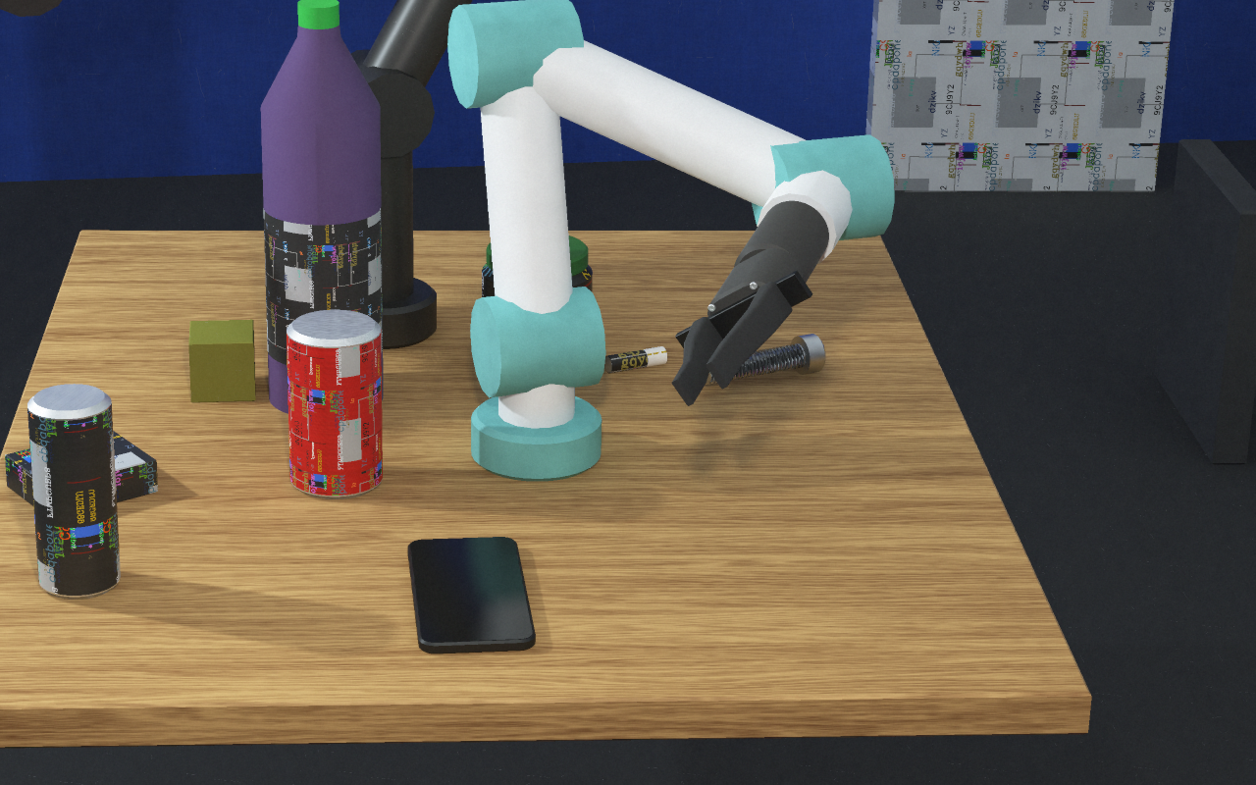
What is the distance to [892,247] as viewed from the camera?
173.86 inches

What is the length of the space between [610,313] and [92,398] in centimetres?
63.6

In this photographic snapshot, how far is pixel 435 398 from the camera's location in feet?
6.961

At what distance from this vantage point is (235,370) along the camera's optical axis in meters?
2.097

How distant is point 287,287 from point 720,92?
2.809 meters

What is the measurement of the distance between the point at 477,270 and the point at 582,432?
44.0cm

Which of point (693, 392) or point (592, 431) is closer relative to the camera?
point (693, 392)

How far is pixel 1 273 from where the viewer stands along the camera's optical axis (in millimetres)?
4210

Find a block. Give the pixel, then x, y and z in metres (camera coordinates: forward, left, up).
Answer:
[222, 361], at (2.092, 0.309, 0.024)

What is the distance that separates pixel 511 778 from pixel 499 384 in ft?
3.242

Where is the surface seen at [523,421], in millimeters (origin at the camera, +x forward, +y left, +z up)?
(1985, 76, -21)

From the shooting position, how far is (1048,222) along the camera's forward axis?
4552 millimetres

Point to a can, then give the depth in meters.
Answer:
(335, 403), 1.914 meters

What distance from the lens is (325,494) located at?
6.367 feet

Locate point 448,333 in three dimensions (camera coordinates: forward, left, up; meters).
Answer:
(2.251, 0.147, 0.049)

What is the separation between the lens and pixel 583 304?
1972 millimetres

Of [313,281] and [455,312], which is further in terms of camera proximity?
[455,312]

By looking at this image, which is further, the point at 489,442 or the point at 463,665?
the point at 489,442

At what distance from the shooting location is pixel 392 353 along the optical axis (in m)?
2.206
